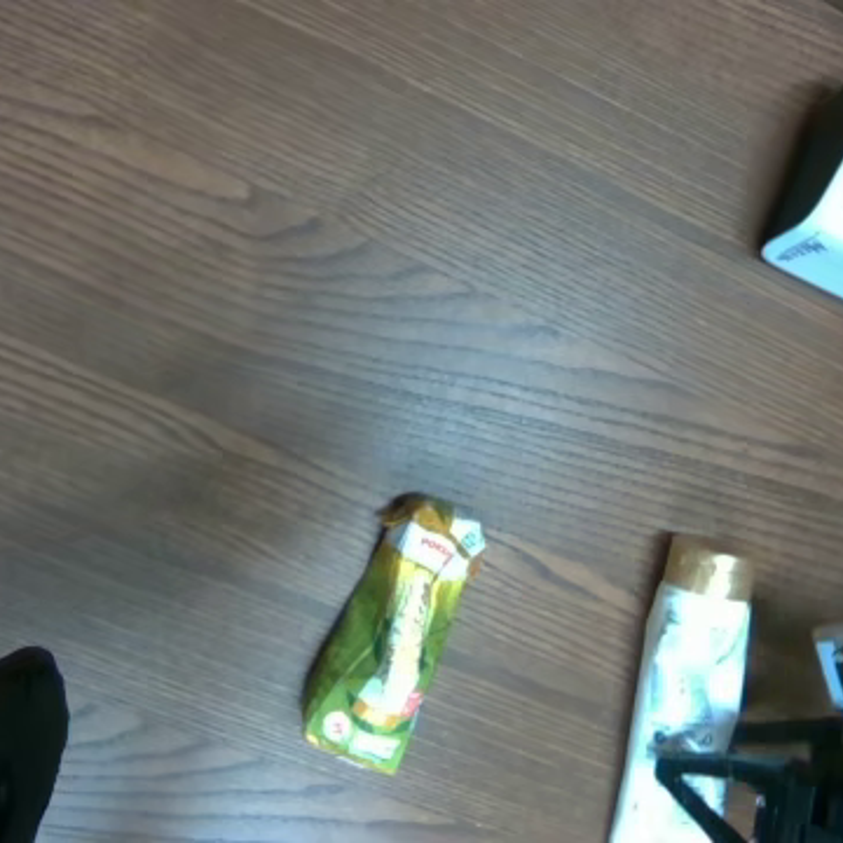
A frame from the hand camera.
Relative to the jaws, the side-to-side position of the yellow-green packet seen at 382,652 is 0.03 m to the left.
